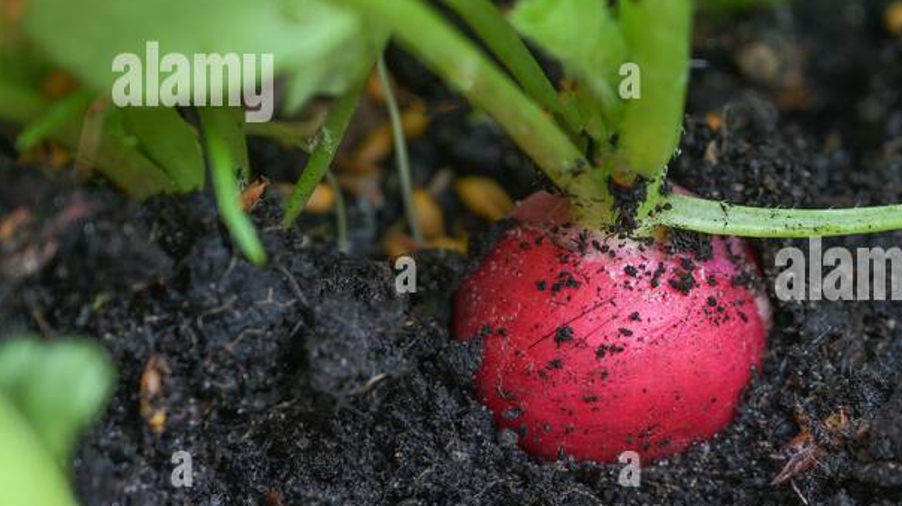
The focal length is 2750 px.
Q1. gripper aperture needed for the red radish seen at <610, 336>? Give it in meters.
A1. 0.029 meters

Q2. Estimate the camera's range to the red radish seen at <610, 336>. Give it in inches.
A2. 10.2 inches

